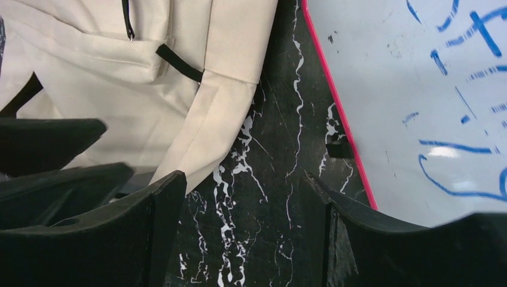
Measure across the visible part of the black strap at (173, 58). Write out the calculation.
True size: about 4.3 cm
Endpoints: (158, 47), (201, 79)
Size in pixels = sqrt((201 - 158)^2 + (79 - 47)^2) = 54 px
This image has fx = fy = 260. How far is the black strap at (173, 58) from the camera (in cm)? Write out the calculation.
Distance = focal length * true size / size in pixels = 260 * 4.3 / 54 = 20.7 cm
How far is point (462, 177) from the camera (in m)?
0.138
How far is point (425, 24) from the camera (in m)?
0.129
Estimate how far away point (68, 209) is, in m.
0.155
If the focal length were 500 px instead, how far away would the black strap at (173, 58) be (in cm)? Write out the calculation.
Distance = focal length * true size / size in pixels = 500 * 4.3 / 54 = 39.8 cm
